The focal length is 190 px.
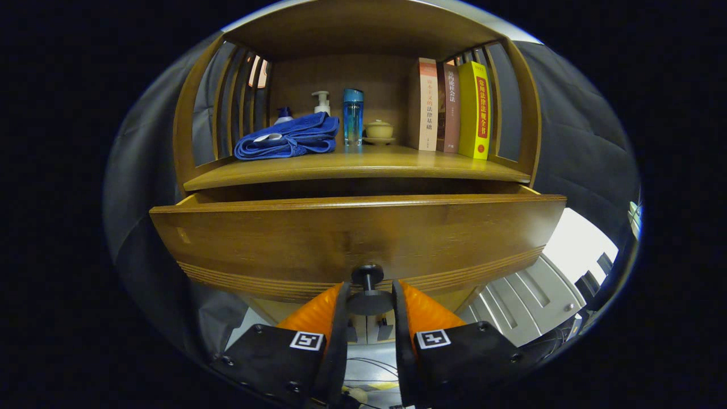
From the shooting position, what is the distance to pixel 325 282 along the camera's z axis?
0.501 feet

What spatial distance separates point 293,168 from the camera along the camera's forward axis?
196 mm

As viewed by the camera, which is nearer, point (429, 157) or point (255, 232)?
point (255, 232)

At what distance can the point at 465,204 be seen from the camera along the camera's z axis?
130 mm

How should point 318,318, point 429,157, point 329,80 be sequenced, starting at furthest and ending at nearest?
1. point 329,80
2. point 429,157
3. point 318,318

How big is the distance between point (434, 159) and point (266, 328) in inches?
11.75

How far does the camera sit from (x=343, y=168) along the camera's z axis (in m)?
0.193

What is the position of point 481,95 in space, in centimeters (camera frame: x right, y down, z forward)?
(23.4, -27.9, 25.3)

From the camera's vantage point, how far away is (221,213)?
0.113 metres

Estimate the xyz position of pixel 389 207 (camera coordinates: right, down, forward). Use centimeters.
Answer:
(1.4, -0.4, 12.4)

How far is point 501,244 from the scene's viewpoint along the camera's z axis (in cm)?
16.0

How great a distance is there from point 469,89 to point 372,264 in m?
0.430

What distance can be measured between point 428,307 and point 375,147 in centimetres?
39.0

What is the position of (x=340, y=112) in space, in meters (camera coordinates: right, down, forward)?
(-0.081, -0.329, 0.457)

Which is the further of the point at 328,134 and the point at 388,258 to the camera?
the point at 328,134

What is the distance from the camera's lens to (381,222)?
12.9 cm

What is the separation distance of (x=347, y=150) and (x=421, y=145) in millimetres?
161

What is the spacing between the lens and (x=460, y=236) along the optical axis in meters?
0.144

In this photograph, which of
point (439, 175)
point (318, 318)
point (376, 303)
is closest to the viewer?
point (318, 318)

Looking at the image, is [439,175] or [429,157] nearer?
[439,175]

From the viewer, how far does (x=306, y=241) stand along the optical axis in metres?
0.131

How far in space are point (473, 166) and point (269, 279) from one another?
11.94 inches

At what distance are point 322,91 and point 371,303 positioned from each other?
546mm
